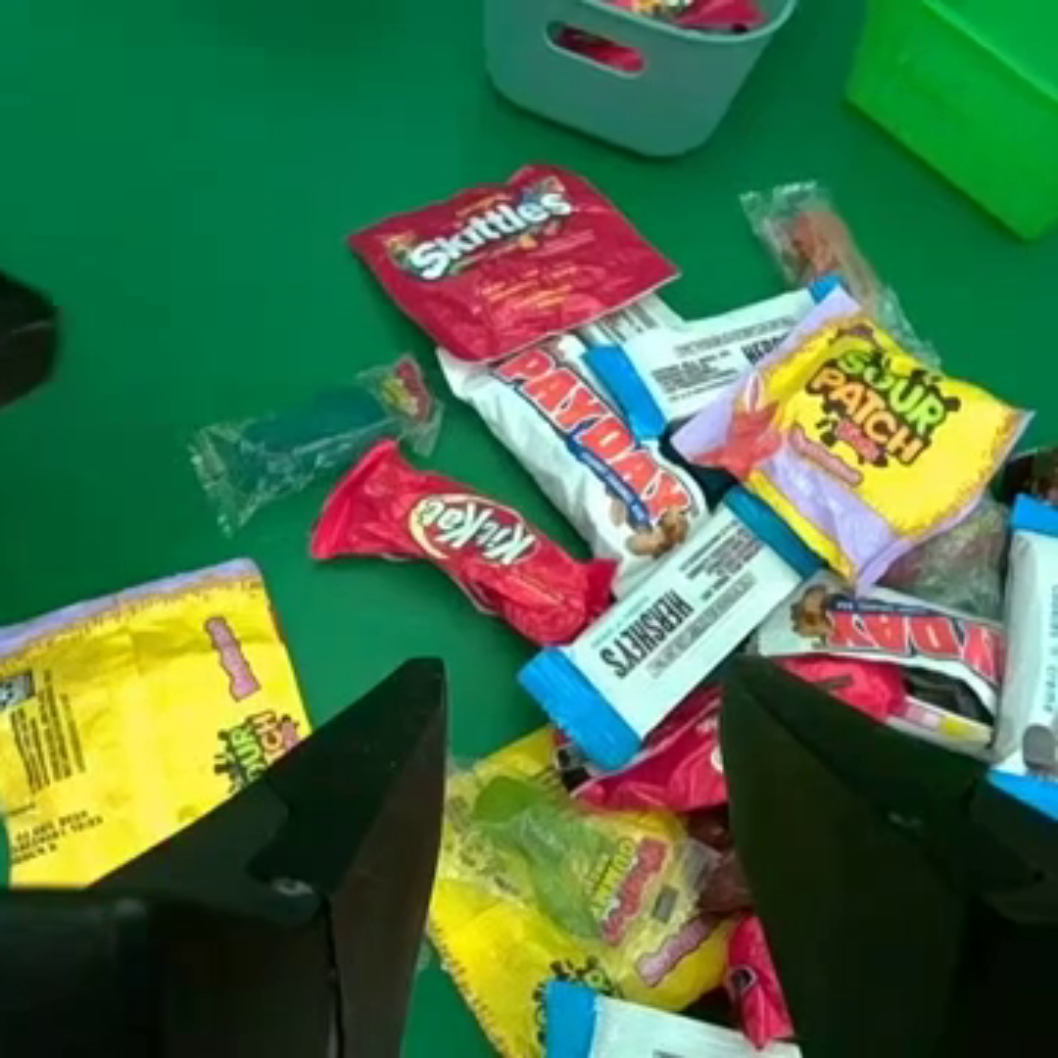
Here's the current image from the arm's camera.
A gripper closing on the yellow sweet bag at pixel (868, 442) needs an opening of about 72 millimeters.
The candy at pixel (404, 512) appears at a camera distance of 260 millimeters.
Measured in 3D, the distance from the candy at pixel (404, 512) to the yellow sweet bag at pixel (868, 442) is 132 millimeters.
